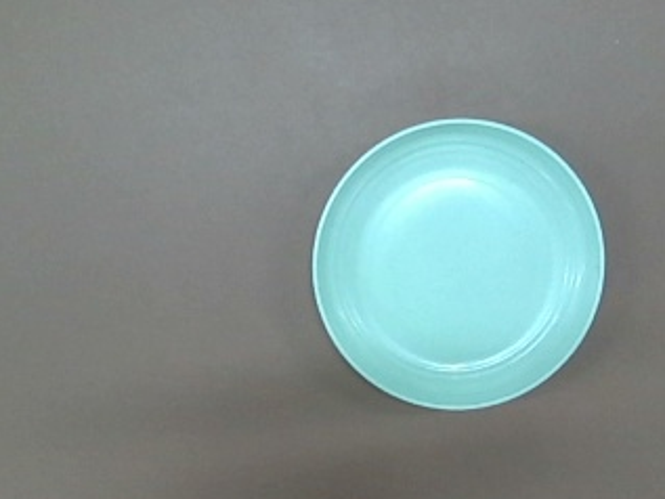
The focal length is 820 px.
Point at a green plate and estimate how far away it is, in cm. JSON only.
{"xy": [458, 258], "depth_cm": 56.6}
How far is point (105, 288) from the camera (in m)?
0.57
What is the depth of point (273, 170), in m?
0.56
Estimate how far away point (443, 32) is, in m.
0.55
